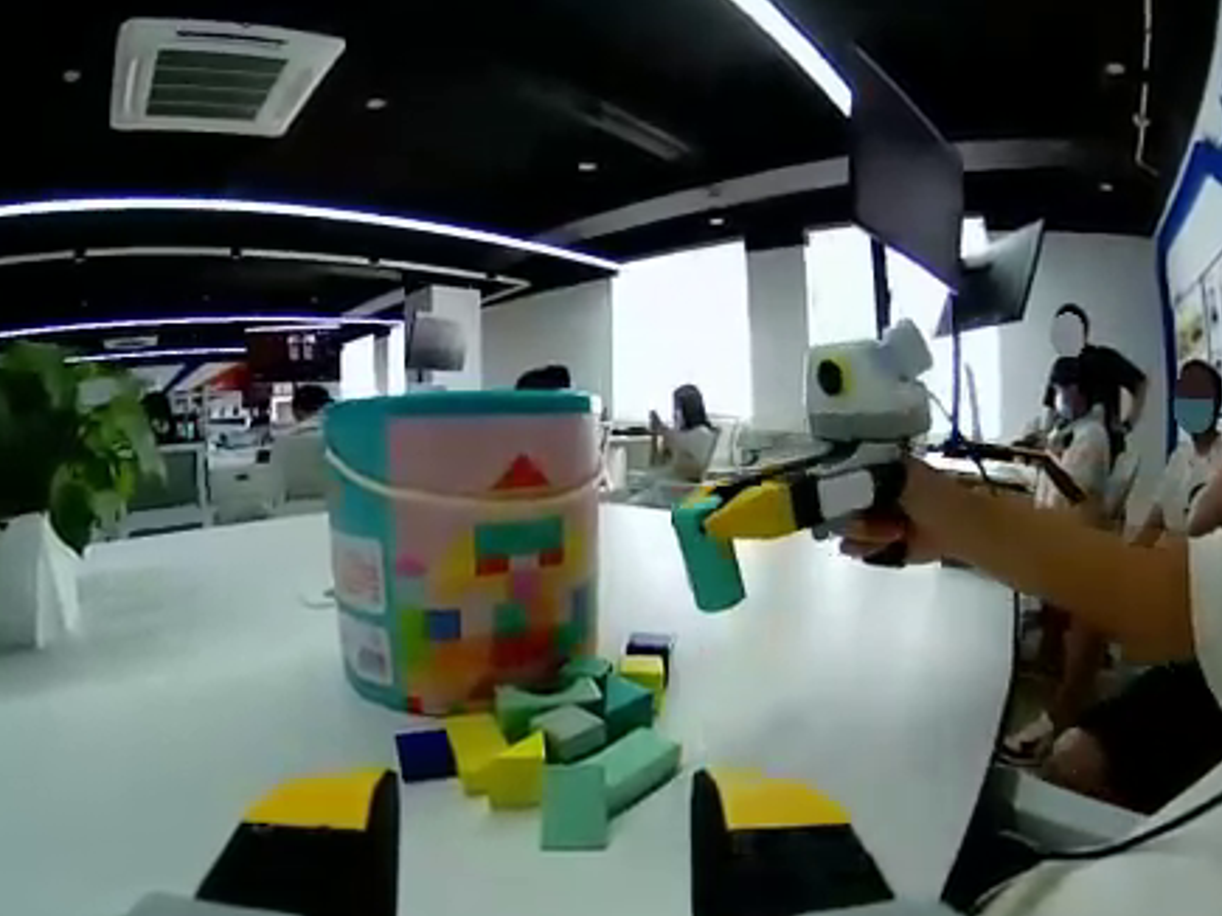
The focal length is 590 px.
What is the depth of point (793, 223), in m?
4.30
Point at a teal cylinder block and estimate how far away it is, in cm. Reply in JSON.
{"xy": [709, 552], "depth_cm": 29.8}
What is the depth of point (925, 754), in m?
0.27
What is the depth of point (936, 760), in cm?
26.3
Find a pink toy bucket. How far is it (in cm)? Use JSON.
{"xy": [459, 549], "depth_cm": 34.4}
